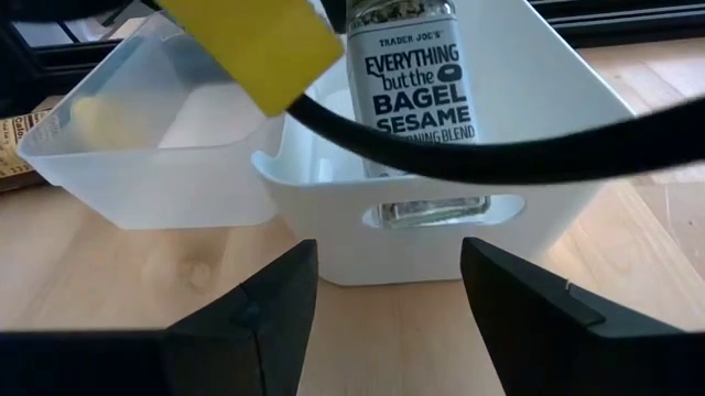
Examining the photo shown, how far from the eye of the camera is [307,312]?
0.312 feet

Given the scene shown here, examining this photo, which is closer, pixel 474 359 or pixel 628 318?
pixel 628 318

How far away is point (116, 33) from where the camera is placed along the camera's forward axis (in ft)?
1.46

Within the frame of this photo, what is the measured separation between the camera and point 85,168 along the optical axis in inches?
6.69

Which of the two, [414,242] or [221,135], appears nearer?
[414,242]

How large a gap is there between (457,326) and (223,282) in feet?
0.39

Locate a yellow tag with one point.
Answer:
(253,39)

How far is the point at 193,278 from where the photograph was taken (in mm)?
191

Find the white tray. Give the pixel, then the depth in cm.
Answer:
[435, 209], 13.5 cm

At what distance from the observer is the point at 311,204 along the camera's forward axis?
0.410 feet

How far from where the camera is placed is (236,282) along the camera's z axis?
18.7 centimetres

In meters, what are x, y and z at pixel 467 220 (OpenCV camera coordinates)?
(0.046, 0.008, 0.139)

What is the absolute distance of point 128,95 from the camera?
245 mm

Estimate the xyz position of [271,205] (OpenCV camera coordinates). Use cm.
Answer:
(-4.3, 0.3, 19.7)

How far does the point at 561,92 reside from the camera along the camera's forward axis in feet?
0.55

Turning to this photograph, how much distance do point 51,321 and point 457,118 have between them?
0.22m

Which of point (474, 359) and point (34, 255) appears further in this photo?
point (34, 255)

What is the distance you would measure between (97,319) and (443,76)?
0.659ft

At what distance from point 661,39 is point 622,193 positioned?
0.21 m
